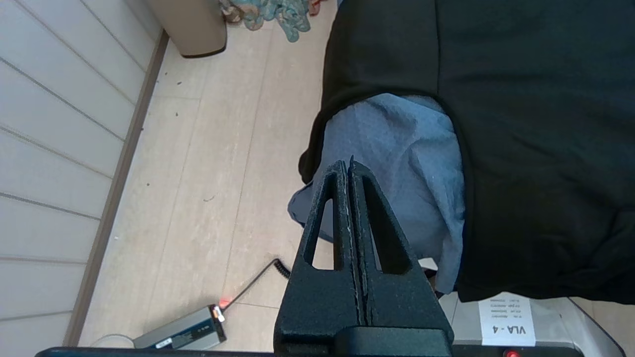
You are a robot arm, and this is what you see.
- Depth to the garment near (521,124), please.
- 0.353 m
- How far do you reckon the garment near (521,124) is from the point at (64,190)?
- 0.998 m
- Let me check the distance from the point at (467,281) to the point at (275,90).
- 0.866 m
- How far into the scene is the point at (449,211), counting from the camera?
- 0.359 m
